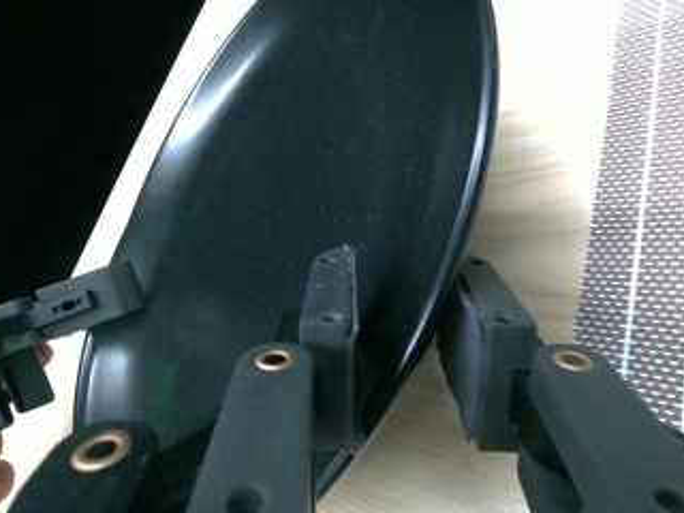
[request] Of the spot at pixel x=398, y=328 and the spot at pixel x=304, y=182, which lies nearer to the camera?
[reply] the spot at pixel x=398, y=328
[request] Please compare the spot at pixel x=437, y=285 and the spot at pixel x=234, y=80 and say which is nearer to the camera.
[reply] the spot at pixel x=437, y=285
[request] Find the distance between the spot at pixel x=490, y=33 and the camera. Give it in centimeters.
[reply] 8.8 centimetres
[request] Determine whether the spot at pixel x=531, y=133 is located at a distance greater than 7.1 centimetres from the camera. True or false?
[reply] true
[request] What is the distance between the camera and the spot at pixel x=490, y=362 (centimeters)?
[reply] 7.2 centimetres
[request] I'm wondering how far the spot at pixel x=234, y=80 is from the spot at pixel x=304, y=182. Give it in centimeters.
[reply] 9.2 centimetres
